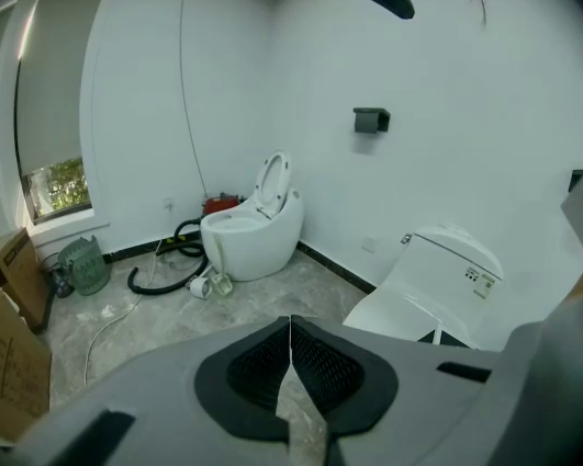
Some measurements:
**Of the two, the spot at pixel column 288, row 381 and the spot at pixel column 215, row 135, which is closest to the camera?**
The spot at pixel column 288, row 381.

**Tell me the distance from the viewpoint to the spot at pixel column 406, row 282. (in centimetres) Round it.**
About 56 cm.

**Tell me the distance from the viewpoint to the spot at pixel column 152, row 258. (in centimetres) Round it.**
About 110 cm.

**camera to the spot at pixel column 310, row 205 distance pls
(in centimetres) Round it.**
About 129 cm.

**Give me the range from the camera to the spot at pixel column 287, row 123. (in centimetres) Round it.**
About 122 cm.

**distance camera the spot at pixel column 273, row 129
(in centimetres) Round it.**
About 134 cm.

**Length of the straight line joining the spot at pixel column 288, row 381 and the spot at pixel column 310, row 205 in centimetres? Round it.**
About 112 cm.

